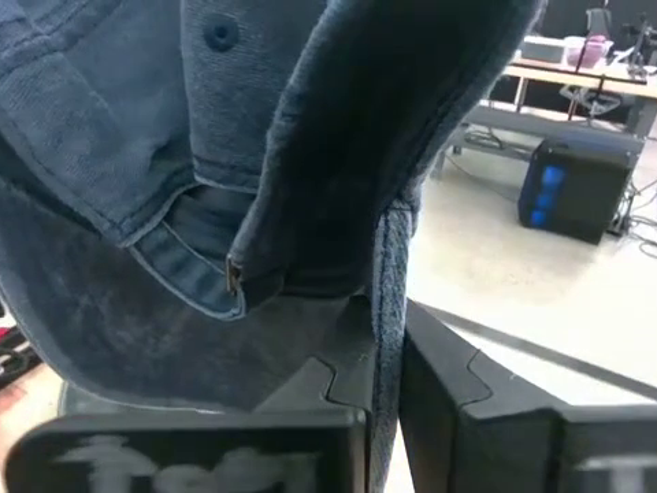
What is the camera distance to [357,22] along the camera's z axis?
0.082m

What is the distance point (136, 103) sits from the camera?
0.139m

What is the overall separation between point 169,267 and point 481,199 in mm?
3089

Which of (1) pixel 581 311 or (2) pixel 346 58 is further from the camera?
(1) pixel 581 311

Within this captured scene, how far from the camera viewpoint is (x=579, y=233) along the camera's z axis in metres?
2.581

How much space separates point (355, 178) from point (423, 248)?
95.69 inches

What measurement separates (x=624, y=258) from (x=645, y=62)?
1.357 meters

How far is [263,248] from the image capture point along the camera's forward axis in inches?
4.64

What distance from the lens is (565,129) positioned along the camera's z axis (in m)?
2.597

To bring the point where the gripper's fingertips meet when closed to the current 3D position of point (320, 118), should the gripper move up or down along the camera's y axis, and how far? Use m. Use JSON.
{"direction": "up", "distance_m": 0.045}

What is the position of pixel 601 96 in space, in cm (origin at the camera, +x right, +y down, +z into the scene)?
(170.6, -93.6, 268.1)

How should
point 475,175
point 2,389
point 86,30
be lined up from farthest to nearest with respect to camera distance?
point 475,175
point 2,389
point 86,30

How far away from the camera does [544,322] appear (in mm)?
2003

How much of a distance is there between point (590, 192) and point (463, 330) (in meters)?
1.218

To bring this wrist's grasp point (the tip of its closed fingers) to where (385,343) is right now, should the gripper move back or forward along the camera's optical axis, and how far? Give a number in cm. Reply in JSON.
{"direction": "back", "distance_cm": 2.5}

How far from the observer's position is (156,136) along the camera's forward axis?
14.1 centimetres

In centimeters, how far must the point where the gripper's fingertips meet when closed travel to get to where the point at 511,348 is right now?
196.0

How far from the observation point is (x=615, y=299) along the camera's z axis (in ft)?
7.116

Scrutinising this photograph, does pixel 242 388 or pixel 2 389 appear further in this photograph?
pixel 2 389

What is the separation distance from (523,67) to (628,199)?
1.020 metres

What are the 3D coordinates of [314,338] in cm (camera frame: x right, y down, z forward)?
(-0.4, 2.9, 13.9)

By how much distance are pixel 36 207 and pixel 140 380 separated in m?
0.063

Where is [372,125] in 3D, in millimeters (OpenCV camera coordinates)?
(10, -26, 95)

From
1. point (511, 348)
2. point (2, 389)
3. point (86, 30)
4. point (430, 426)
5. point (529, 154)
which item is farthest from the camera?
point (529, 154)

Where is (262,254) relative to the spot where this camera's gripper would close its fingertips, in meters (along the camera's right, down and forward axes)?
(-0.033, -0.016, 0.010)

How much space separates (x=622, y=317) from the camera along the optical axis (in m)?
2.052
